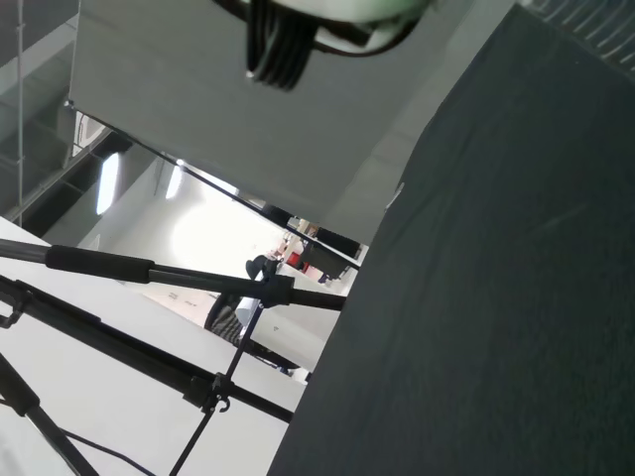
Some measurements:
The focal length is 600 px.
Q1. The grey wall panel at (238, 129) to point (604, 314), how far? Round it. Answer in a sentence.
A1. It comes to 47 inches.

Q2. Distance of point (86, 288) from the lens? Round it. Tell me briefly.
A2. About 91 inches from the camera.

Q3. Which object has the greater depth, the grey wall panel at (238, 129) or point (377, 456)? Tell me briefly.
A3. Looks like the grey wall panel at (238, 129).

